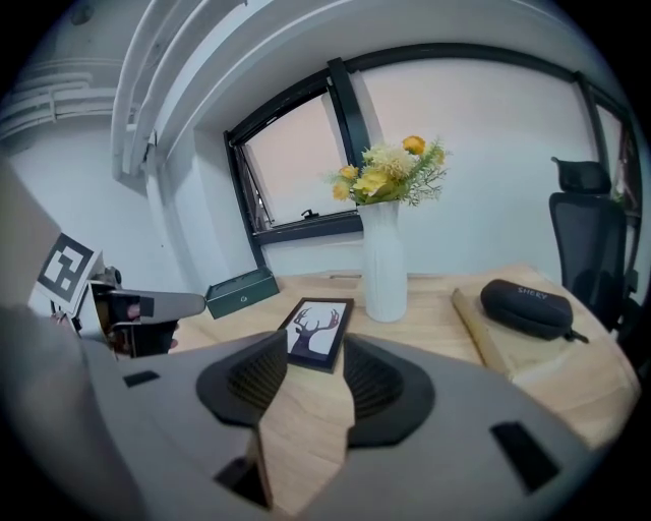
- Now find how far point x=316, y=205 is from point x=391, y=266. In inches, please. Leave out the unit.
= 33.8
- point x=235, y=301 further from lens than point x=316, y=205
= No
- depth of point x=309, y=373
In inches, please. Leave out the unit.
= 8.7
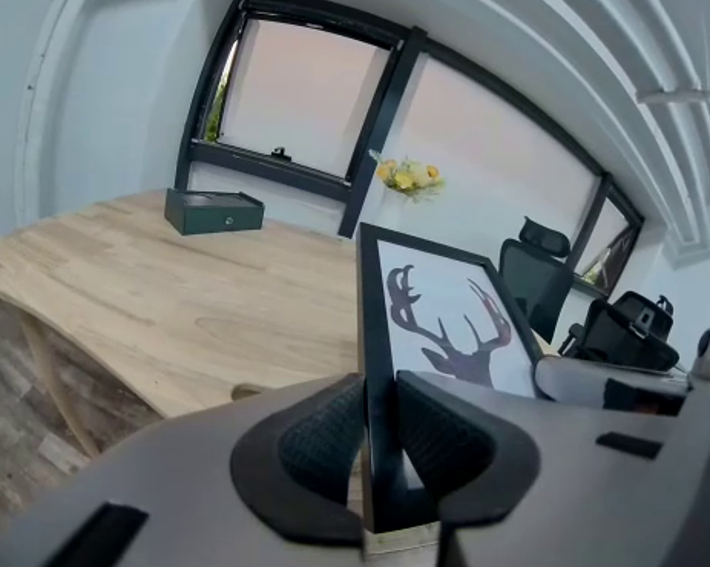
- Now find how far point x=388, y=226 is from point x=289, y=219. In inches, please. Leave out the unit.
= 28.4
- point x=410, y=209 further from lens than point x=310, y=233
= Yes
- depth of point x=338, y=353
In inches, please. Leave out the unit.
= 13.1
